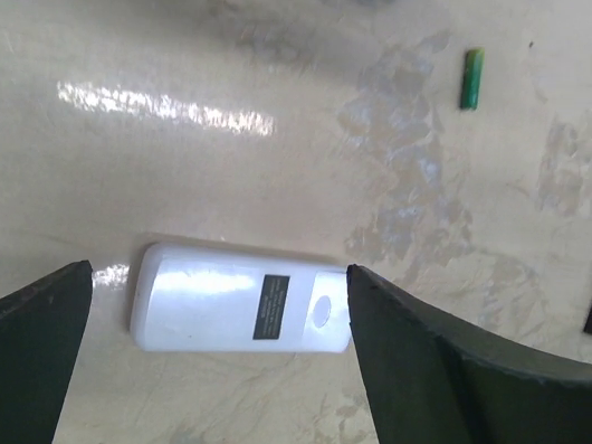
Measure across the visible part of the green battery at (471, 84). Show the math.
True size ≈ 4.3 cm
Edge pixels: (469, 108), (475, 48)
Apparent size = √((475 - 469)² + (108 - 48)²) = 60 px
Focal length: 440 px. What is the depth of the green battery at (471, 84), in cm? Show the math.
Distance = focal length × true size / apparent size = 440 × 4.3 / 60 = 31.5 cm
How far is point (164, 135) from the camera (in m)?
0.22
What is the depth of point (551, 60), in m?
0.36
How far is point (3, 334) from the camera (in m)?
0.09
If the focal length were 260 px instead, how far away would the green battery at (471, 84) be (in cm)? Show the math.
Distance = focal length × true size / apparent size = 260 × 4.3 / 60 = 18.6 cm
